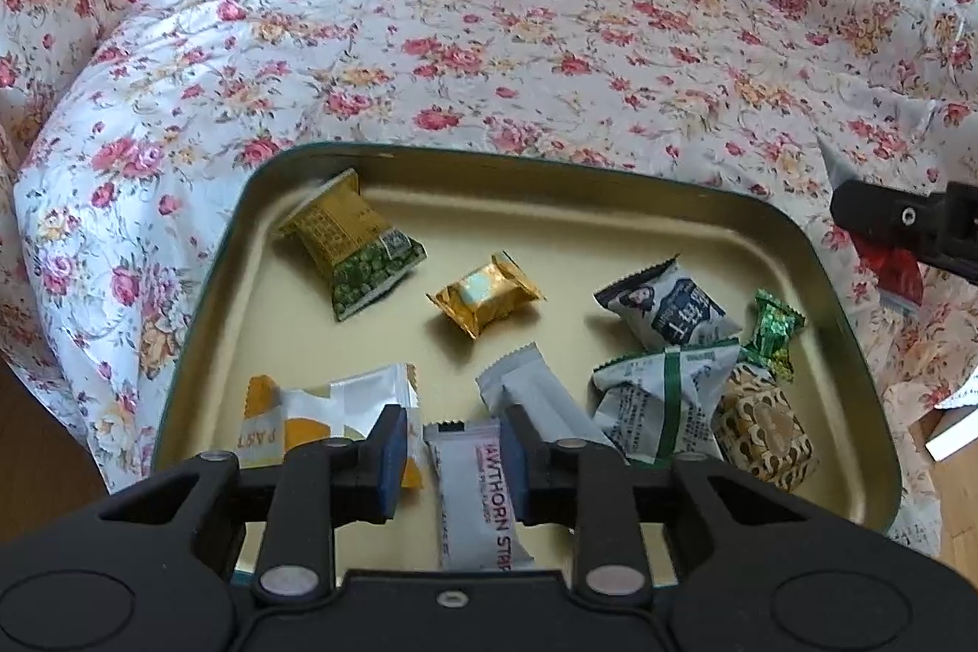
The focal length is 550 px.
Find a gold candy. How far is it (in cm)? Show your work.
Location: (496, 289)
Edges: (471, 272), (499, 318)
Size in pixels = √((499 − 471)² + (318 − 272)²) = 54 px
Actual size ≈ 2.4 cm
Distance = focal length × actual size / size in pixels = 550 × 2.4 / 54 = 24.4 cm
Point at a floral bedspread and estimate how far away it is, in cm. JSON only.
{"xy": [859, 31], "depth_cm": 39.7}
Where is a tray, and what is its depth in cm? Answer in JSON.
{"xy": [575, 225], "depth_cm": 29.0}
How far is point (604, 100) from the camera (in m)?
0.342
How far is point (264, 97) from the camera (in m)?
0.316
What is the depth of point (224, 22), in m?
0.379
